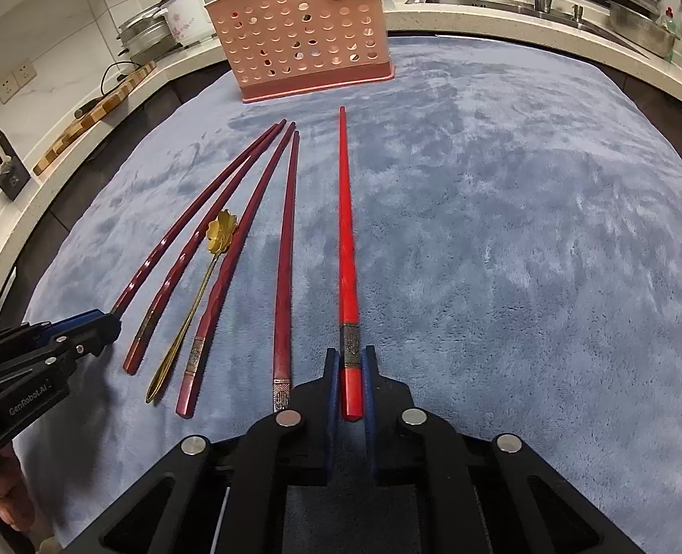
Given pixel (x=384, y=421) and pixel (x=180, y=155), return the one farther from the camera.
pixel (x=180, y=155)
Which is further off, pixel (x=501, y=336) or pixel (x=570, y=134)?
pixel (x=570, y=134)
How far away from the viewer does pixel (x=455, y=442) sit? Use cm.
roughly 6.2cm
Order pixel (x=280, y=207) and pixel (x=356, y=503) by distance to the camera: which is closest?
pixel (x=356, y=503)
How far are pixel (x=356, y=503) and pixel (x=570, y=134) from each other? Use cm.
roughly 26.7cm
